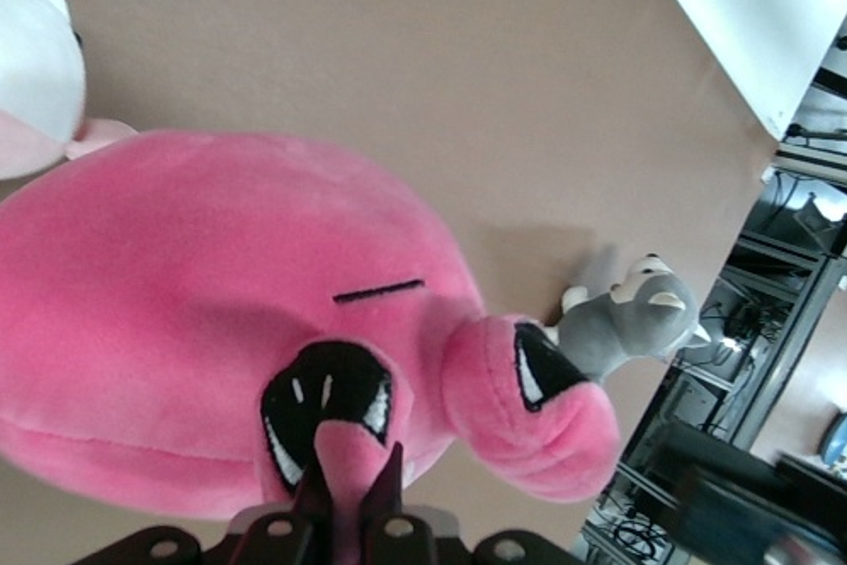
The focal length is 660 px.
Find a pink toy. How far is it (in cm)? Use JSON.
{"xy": [193, 313], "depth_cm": 18.5}
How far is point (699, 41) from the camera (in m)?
0.889
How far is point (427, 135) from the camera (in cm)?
65.9
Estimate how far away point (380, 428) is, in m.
0.145
